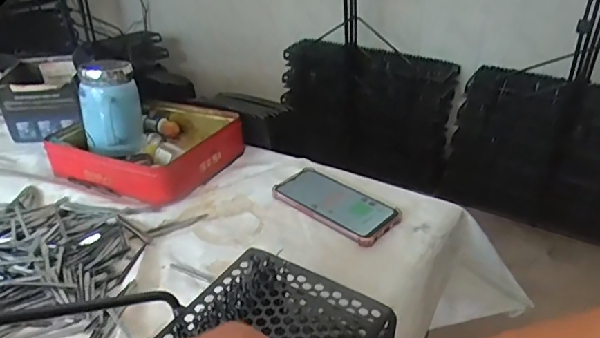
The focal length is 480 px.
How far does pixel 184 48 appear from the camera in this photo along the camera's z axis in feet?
6.713

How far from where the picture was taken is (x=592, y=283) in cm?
133.0

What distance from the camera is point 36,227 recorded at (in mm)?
569

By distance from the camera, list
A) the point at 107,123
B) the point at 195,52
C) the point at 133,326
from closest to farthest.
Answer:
the point at 133,326
the point at 107,123
the point at 195,52

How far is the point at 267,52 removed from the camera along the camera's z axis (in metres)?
1.822

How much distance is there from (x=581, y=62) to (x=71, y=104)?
54.07 inches

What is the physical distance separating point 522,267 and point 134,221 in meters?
1.164

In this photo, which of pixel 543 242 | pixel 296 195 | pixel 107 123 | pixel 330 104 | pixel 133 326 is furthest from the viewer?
pixel 330 104

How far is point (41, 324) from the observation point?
0.468 meters

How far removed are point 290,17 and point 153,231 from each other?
118.7cm

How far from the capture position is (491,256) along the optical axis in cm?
65.7

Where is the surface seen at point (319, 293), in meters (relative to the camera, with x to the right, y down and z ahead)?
(0.017, 0.105, 0.406)

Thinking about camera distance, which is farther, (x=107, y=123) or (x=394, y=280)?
(x=107, y=123)

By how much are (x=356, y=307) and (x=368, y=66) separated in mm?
1186

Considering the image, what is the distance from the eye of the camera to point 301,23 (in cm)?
160.2

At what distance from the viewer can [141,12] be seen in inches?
80.51

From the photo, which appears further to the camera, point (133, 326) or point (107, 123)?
point (107, 123)

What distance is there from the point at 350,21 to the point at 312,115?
438 mm

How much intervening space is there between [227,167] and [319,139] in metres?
1.121

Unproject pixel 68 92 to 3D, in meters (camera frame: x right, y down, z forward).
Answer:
(-0.380, -0.125, 0.800)

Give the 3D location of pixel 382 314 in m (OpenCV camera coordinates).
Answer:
(0.067, 0.118, 0.390)

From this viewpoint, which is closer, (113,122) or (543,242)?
(113,122)

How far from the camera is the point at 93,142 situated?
0.741m
